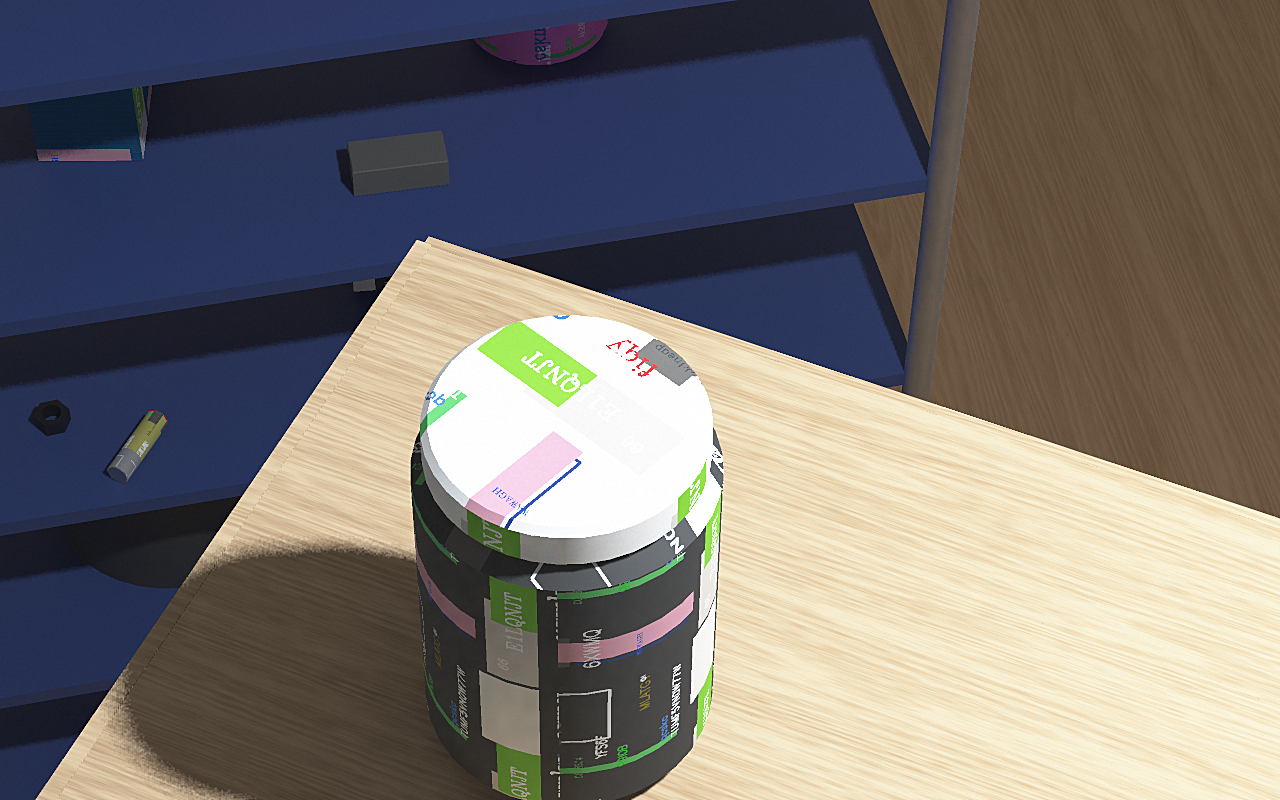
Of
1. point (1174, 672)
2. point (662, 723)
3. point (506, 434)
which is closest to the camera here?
point (506, 434)

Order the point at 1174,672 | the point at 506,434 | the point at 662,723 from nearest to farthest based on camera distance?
1. the point at 506,434
2. the point at 662,723
3. the point at 1174,672

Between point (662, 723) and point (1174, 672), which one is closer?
point (662, 723)

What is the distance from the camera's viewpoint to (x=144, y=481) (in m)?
1.845

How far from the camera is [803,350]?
1.922 metres

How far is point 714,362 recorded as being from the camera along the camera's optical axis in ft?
3.239

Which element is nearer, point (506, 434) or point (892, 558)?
point (506, 434)

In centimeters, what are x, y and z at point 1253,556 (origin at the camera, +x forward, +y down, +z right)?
(93.7, 4.8, 19.0)

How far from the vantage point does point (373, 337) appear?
99.3 centimetres

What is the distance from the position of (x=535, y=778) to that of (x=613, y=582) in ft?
0.301

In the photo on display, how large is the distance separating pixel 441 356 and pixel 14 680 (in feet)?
3.434

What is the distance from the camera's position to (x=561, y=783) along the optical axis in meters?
0.858

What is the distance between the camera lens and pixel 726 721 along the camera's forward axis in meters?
0.894

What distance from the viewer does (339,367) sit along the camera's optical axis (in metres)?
0.983

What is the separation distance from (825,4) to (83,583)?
62.2 cm

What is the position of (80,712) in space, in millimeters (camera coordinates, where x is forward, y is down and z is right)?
(2152, 222, -397)

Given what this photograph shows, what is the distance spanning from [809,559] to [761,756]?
0.075 meters

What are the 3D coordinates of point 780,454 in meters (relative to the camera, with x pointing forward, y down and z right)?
(0.962, 0.017, 0.045)

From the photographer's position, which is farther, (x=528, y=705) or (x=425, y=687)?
(x=425, y=687)

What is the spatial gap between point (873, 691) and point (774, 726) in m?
0.033

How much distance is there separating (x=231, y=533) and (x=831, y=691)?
192 mm

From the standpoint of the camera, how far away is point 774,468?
0.958 meters

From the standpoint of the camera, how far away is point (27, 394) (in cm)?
189.0
